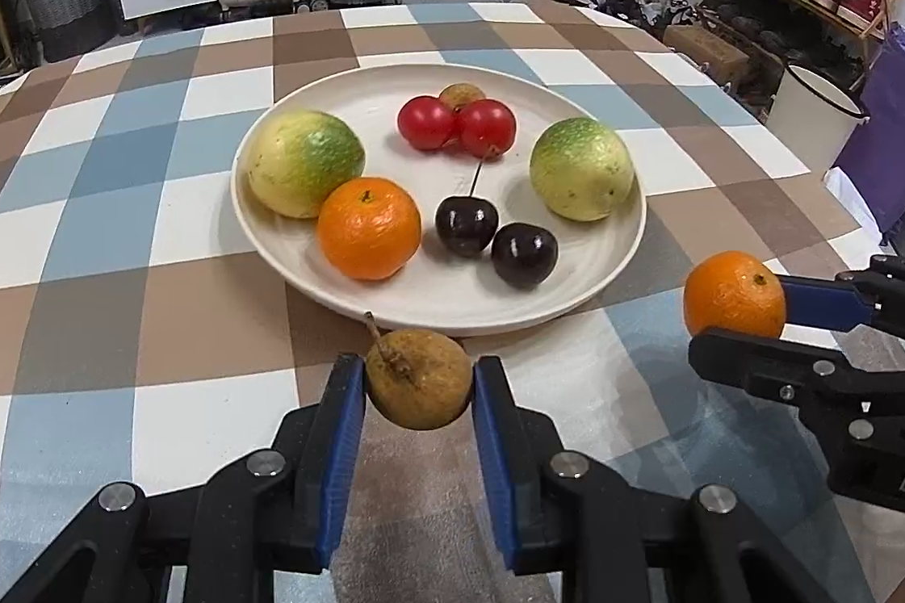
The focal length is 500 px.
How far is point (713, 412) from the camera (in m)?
0.192
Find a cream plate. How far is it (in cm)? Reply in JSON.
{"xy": [456, 296], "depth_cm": 23.3}
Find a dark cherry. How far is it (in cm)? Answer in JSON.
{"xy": [465, 219], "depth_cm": 23.8}
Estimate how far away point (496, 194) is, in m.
0.288
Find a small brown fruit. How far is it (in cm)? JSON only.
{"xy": [416, 373], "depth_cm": 11.4}
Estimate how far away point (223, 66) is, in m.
0.409
